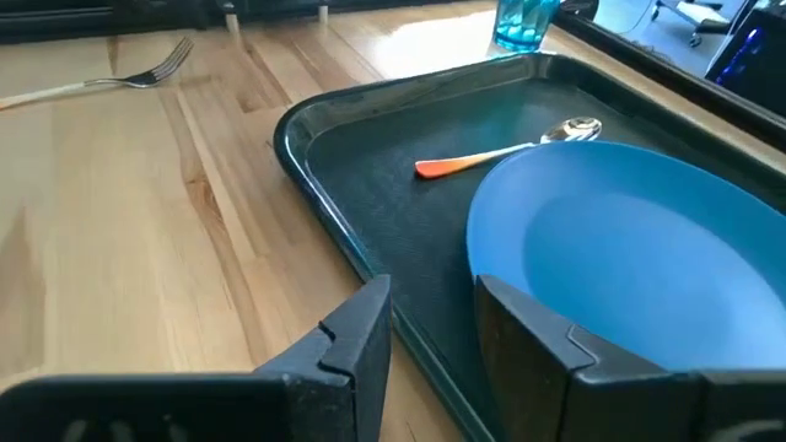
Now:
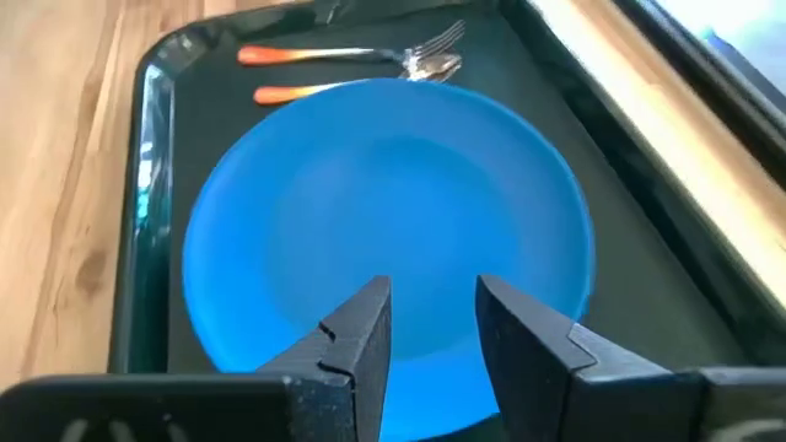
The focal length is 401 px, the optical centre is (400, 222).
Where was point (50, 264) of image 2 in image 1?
hidden
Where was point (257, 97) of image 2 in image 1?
[420, 171]
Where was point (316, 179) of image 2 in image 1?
[552, 245]
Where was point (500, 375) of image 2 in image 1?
on the gripper
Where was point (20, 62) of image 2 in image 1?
[65, 159]
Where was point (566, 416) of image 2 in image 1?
on the gripper
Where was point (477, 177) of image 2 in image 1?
[686, 219]
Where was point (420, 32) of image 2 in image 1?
[521, 102]
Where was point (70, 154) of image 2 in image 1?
[217, 263]
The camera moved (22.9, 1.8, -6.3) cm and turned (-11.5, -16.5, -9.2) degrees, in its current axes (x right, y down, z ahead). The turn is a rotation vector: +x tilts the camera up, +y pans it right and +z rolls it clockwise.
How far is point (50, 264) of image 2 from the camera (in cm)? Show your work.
In image 1: hidden, so can't triangulate
Depth ≈ 26.6 cm
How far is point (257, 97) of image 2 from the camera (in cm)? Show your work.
In image 1: (420, 171)
Lens distortion: small
With the camera's turn undone = (420, 171) rotated by (11.5, 16.5, 9.2) degrees = (561, 94)
Shift in x = 561 - 257 = 304 px
Pixels from centre = 561 - 400 = 161 px
Depth = (focal length × move right - pixels from centre × move ahead) / shift = (401 × 22.9 - 161 × (-6.3)) / 304 = (9182.9 - (-1014.3)) / 304 = 10197.2 / 304 = 33.5 cm
